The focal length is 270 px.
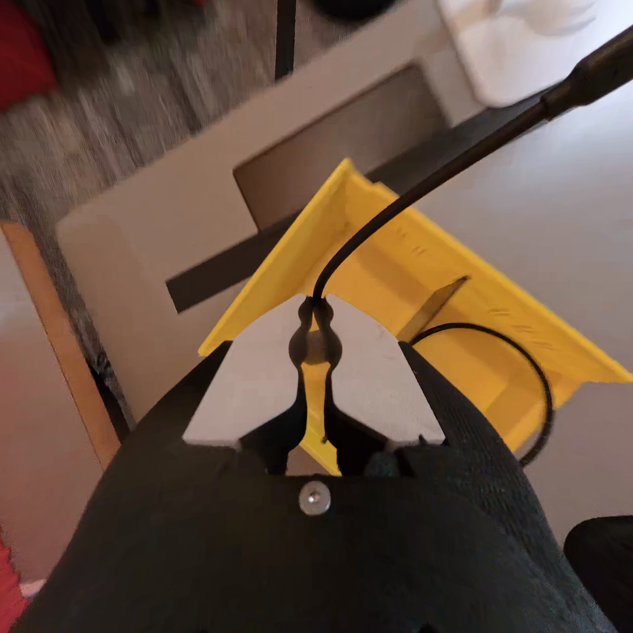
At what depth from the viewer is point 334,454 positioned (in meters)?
0.252

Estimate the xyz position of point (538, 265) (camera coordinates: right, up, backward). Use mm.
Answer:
(247, 57, -295)

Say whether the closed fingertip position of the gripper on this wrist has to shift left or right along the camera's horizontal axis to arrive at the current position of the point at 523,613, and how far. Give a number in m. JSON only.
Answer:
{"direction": "right", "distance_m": 0.030}

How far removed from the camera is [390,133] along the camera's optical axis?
31.3 centimetres

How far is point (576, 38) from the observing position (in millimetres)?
280

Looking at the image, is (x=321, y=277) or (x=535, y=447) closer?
(x=321, y=277)

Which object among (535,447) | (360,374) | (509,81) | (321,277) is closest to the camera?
(360,374)

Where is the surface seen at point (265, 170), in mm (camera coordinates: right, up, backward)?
(-64, 184, -336)

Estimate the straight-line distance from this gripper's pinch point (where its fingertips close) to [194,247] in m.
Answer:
0.274

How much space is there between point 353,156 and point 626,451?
0.447m

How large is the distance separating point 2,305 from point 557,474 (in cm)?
67.6

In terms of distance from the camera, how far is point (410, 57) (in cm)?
30.8

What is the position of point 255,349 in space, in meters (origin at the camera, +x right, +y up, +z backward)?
(-0.021, -0.011, -0.091)

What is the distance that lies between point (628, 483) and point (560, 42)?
0.478 m

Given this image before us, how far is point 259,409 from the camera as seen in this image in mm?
71

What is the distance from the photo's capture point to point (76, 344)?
1.109ft

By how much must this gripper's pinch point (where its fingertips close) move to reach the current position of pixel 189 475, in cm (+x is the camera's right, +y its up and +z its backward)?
(-2.6, -4.3, 8.8)

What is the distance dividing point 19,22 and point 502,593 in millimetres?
2046

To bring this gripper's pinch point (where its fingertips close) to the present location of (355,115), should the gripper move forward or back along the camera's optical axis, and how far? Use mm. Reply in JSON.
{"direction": "forward", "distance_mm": 174}

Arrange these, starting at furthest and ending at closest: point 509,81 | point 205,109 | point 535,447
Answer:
point 205,109, point 509,81, point 535,447

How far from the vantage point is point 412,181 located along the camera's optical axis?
31.2 centimetres

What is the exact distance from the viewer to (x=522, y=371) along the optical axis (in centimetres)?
29.0

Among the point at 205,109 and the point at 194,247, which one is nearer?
the point at 194,247

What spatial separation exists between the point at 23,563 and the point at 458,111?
74.3 cm

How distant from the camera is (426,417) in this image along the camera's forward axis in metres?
0.069

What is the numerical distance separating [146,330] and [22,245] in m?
0.176
